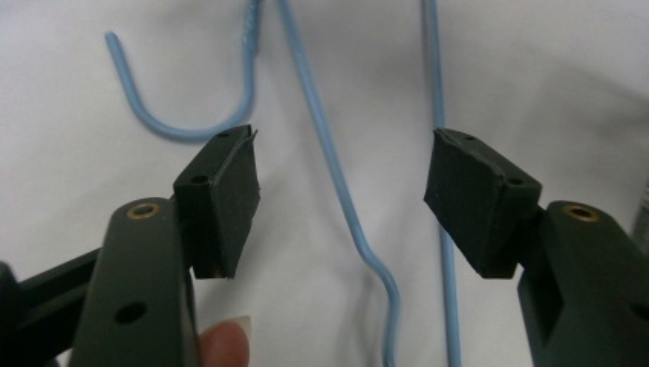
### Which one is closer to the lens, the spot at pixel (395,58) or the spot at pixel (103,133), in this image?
spot at pixel (103,133)

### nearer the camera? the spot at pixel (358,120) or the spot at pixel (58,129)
spot at pixel (58,129)

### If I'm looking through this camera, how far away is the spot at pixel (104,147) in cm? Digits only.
12.4

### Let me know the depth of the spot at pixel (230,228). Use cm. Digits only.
8.3

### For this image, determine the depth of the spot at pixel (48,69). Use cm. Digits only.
12.6

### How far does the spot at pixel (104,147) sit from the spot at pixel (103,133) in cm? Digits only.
0.6

